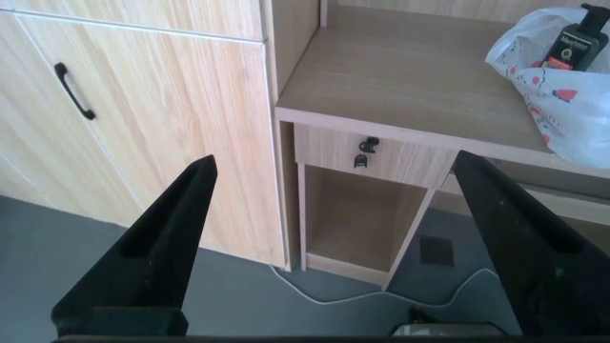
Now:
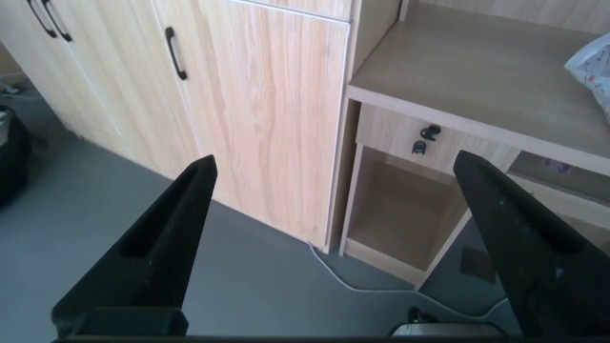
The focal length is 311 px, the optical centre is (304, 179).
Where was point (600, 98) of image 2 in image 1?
[524, 89]
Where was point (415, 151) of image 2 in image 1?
[357, 164]
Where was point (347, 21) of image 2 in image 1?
[261, 41]
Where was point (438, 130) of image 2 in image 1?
[376, 141]
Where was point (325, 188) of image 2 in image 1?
[273, 211]
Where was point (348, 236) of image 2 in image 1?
[307, 252]
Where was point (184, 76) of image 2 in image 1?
[91, 116]
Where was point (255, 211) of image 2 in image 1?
[206, 242]
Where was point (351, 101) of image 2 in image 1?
[282, 123]
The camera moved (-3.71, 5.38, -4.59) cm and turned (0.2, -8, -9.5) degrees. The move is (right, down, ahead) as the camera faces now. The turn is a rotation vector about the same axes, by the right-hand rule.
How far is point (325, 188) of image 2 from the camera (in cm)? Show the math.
In image 1: (273, 211)
Lens distortion: small
Without the rotation = (273, 211) rotated by (-0.2, 8, 9.5) degrees = (311, 210)
Parallax in y = 210 - 188 = 22 px
Pixels from centre = 210 - 179 = 31 px
Depth = (focal length * move down - pixels from centre * move ahead) / parallax = (311 * 5.38 - 31 * (-4.59)) / 22 = (1673.18 - (-142.29)) / 22 = 1815.47 / 22 = 82.5 cm
